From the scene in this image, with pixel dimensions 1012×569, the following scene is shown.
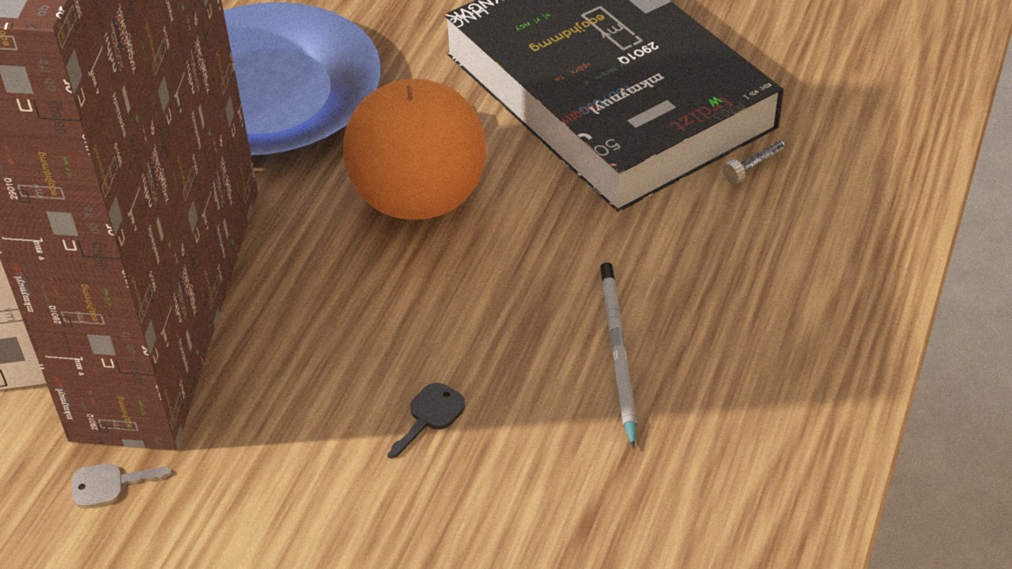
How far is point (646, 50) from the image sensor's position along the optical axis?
986 mm

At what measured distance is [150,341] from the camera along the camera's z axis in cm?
77.0

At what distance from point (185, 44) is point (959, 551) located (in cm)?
105.1

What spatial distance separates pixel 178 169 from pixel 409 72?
267mm

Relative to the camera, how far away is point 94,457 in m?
0.82

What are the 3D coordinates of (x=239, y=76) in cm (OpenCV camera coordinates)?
(-17.1, -13.4, 102.3)

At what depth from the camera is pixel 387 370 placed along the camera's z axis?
2.818 ft

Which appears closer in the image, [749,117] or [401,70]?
[749,117]

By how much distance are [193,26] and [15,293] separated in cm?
16.3

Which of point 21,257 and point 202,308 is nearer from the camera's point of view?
point 21,257

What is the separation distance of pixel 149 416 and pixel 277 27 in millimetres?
338

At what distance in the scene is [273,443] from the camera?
82.7cm

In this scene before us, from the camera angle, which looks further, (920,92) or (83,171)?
(920,92)

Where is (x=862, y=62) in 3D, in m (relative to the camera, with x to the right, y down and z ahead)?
(0.229, -0.143, 1.024)

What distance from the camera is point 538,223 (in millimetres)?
932

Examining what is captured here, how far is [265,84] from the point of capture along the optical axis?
1.02m

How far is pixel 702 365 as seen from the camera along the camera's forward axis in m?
0.86
